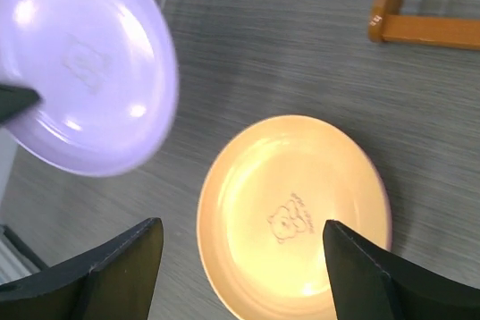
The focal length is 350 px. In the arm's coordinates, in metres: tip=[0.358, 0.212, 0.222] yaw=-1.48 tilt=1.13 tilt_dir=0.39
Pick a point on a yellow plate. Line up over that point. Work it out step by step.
Yellow plate: pixel (291, 173)
Where the gripper would land: (363, 235)
Gap right in the picture ≈ -0.059 m
Gap up in the picture ≈ 0.059 m
Picture right, in the arm's axes = (cos(yaw), sin(yaw)) = (cos(-1.48), sin(-1.48)) = (0.091, -0.996)
Picture up, in the arm's axes = (-sin(yaw), cos(yaw)) = (0.996, 0.091)
Move = gap right × picture right + gap up × picture up = -0.059 × (0.091, -0.996) + 0.059 × (0.996, 0.091) = (0.053, 0.064) m
Goal = tip + move = (0.358, 0.212) + (0.053, 0.064) = (0.411, 0.276) m
Length of the move = √(0.053² + 0.064²) = 0.083 m
Lined up already (within 0.02 m)? 0.083 ≥ 0.02, so no
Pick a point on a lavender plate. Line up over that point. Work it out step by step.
Lavender plate: pixel (80, 36)
Where the gripper would land: (363, 235)
Gap right in the picture ≈ -0.185 m
Gap up in the picture ≈ 0.166 m
Picture right, in the arm's axes = (cos(yaw), sin(yaw)) = (cos(-1.48), sin(-1.48)) = (0.091, -0.996)
Picture up, in the arm's axes = (-sin(yaw), cos(yaw)) = (0.996, 0.091)
Move = gap right × picture right + gap up × picture up = -0.185 × (0.091, -0.996) + 0.166 × (0.996, 0.091) = (0.149, 0.199) m
Goal = tip + move = (0.358, 0.212) + (0.149, 0.199) = (0.507, 0.411) m
Length of the move = √(0.149² + 0.199²) = 0.249 m
Lined up already (within 0.02 m)? 0.249 ≥ 0.02, so no
